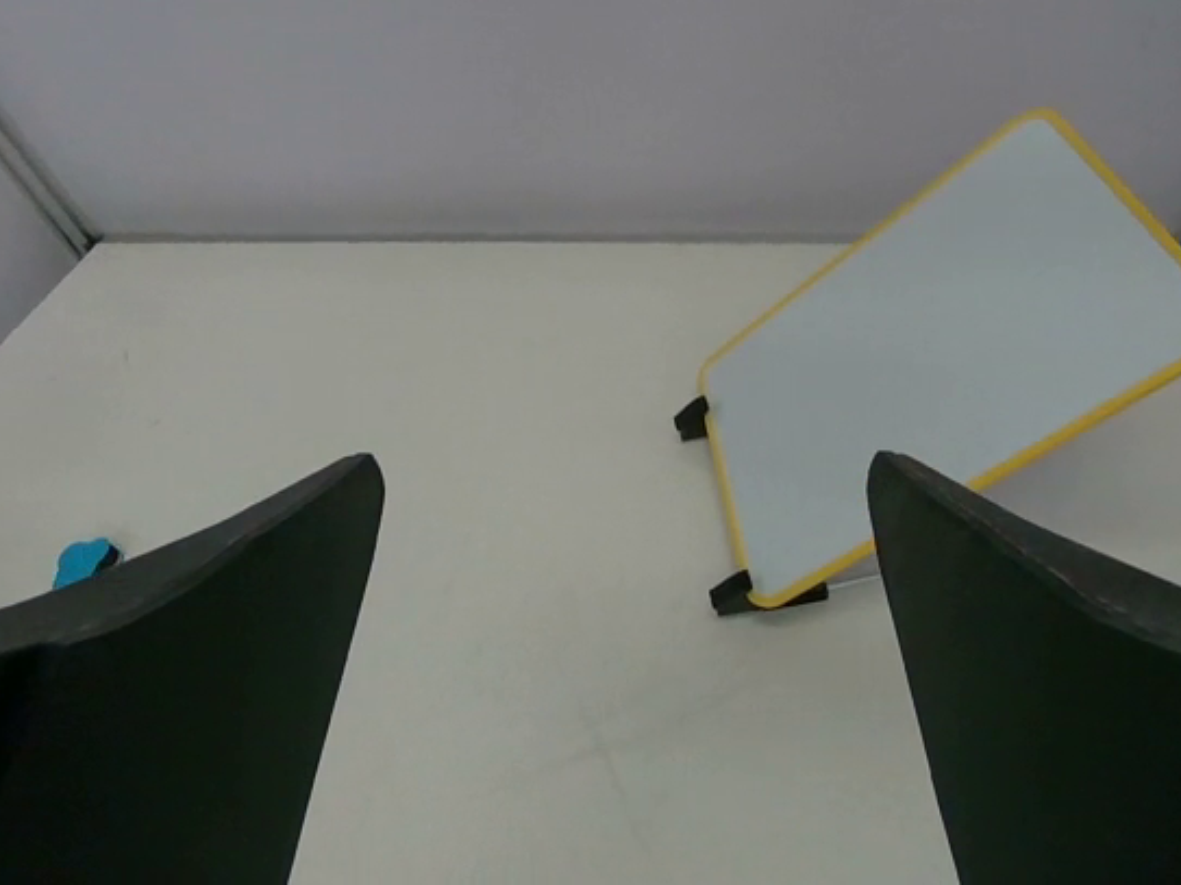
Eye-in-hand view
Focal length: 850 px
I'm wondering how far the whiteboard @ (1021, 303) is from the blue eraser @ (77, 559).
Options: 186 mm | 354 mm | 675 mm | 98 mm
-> 675 mm
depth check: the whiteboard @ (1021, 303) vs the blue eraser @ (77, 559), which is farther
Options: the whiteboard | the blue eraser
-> the blue eraser
